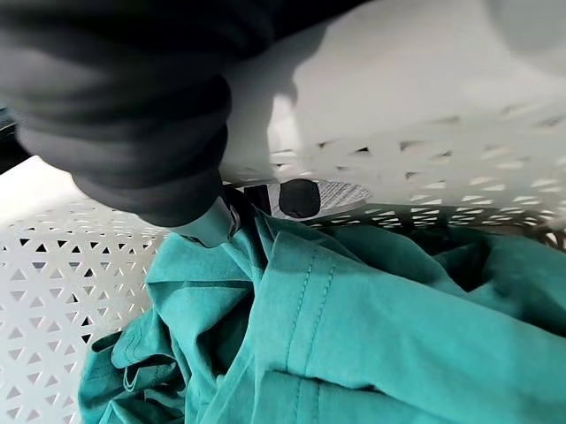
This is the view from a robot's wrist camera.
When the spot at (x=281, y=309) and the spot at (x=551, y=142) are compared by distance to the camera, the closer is the spot at (x=551, y=142).
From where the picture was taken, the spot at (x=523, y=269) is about eleven centimetres away.
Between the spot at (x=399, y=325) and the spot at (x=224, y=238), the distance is six centimetres.
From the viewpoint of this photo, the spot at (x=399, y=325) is eight centimetres away.
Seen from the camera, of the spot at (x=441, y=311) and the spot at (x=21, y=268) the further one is the spot at (x=21, y=268).
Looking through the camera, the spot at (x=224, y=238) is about nine centimetres away.
